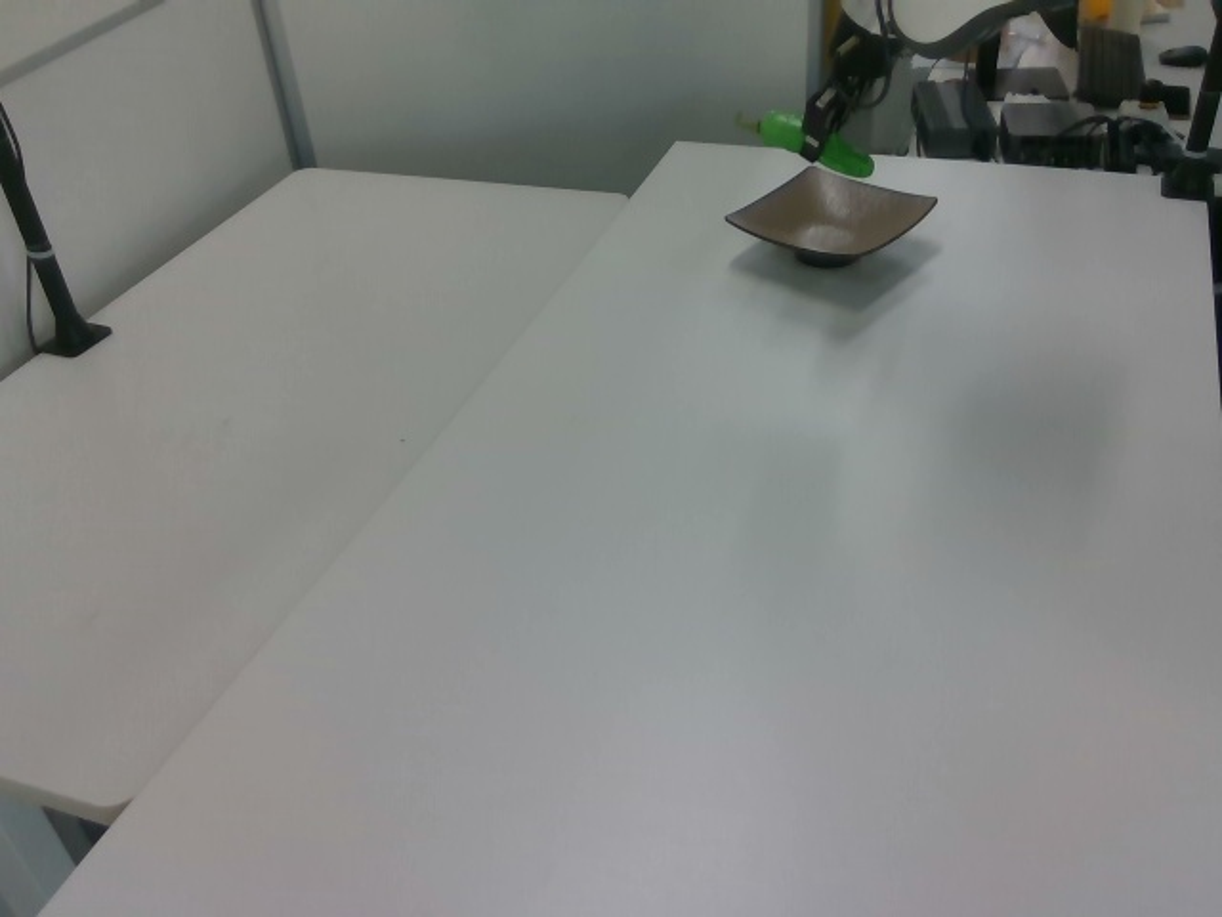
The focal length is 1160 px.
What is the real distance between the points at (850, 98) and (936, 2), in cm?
24.5
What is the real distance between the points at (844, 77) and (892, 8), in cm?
17.7
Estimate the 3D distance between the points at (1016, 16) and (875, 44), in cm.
21.9
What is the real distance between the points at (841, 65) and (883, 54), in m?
0.05
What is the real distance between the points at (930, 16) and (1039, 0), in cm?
9.4
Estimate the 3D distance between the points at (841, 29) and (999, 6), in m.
0.24
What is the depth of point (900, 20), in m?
1.06
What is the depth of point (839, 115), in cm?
129.4
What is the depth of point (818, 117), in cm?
127.5
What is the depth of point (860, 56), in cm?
122.4
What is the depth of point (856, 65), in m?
1.23
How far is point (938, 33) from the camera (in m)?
1.05
